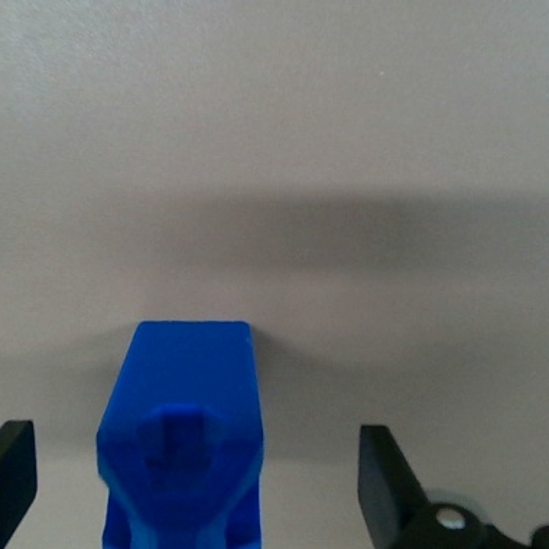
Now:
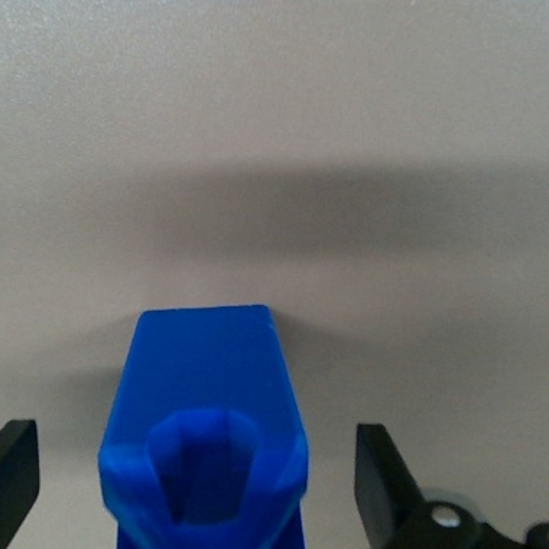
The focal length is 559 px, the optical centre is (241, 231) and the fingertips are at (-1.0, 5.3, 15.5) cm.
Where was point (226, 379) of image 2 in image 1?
[205, 382]
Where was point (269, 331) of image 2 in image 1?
[246, 345]
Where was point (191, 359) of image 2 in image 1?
[177, 364]
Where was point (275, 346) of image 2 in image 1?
[250, 357]
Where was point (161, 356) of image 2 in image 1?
[152, 360]
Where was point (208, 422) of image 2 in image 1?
[187, 415]
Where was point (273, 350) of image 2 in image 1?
[248, 360]
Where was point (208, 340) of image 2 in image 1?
[194, 349]
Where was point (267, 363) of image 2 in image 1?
[242, 371]
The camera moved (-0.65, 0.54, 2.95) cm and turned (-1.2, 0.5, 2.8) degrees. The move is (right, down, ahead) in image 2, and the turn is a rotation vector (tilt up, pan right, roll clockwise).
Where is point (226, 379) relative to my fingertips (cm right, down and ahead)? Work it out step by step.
In image 1: (205, 382)
Lens distortion: small, but the shift is too small to rely on once the turn is undone
Estimated depth ≈ 14.4 cm
Right of the camera = (x − centre x) × depth / focal length = (226 − 241) × 14.4 / 559 = -0.4 cm
Down from the camera = (y − centre y) × depth / focal length = (379 − 231) × 14.4 / 559 = 3.8 cm
Offset = (right, down, depth) − fingertips = (-0.4, 3.8, 14.4) − (-1.0, 5.3, 15.5) = (0.6, -1.5, -1.1) cm
Would closing now pinch that exact spot? maybe
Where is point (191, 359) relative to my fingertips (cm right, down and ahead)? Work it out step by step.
In image 1: (177, 364)
Lens distortion: small
Corrected for the turn = (177, 364) rotated by (1.2, -0.5, -2.8) degrees = (179, 355)
Shift in x = 179 − 191 = -12 px
Pixels from centre = 179 − 241 = -62 px
Depth = (focal length × move right − pixels from centre × move ahead) / shift = (559 × (-0.65) − (-62) × 2.95) / (-12) = (-363.35 − (-182.9)) / (-12) = -180.45 / (-12) = 15.0 cm
Right of the camera = (x − centre x) × depth / focal length = (191 − 241) × 15.0 / 559 = -1.3 cm
Down from the camera = (y − centre y) × depth / focal length = (359 − 231) × 15.0 / 559 = 3.4 cm
Offset = (right, down, depth) − fingertips = (-1.3, 3.4, 15.0) − (-1.0, 5.3, 15.5) = (-0.3, -1.9, -0.5) cm
Would closing now pinch that exact spot? no
